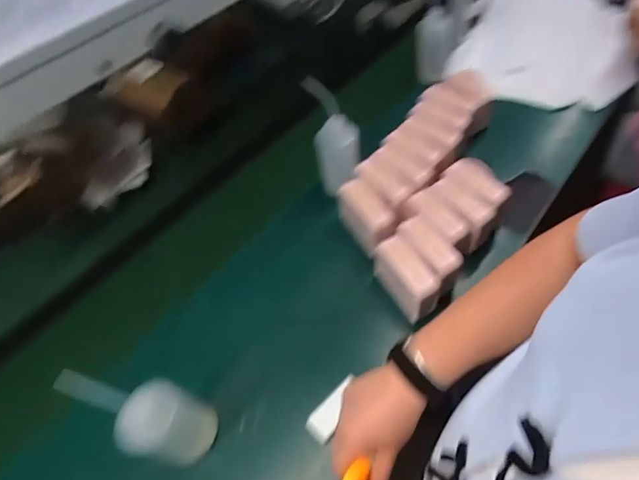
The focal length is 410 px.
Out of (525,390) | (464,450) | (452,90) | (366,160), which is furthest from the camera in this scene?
(452,90)

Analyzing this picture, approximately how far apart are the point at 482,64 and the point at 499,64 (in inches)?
1.68

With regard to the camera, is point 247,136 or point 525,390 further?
point 247,136

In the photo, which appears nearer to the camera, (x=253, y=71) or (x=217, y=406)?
(x=217, y=406)

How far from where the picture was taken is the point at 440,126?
80.5cm

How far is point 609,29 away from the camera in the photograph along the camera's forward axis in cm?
102.7

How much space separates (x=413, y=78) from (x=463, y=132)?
34.3 cm

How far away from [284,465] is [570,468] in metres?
0.537

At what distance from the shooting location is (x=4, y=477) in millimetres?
857

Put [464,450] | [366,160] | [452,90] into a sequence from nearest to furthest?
[464,450], [366,160], [452,90]

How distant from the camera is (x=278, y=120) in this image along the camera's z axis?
4.559ft

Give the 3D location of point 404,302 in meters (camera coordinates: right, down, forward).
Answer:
(0.145, 0.105, 0.674)

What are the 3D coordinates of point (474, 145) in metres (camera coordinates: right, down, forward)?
(0.353, -0.211, 0.890)

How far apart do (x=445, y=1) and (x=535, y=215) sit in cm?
49.8

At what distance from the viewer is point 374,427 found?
0.403 metres

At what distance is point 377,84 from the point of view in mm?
1094

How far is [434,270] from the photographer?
2.078 ft

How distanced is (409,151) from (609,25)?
2.507ft

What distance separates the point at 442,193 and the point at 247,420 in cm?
49.9

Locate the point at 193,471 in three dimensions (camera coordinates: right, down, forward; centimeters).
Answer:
(-18.4, 34.8, 64.5)

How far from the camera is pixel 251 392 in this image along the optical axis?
681 millimetres

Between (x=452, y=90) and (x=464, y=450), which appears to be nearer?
(x=464, y=450)

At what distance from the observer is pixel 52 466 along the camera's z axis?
90.0 cm
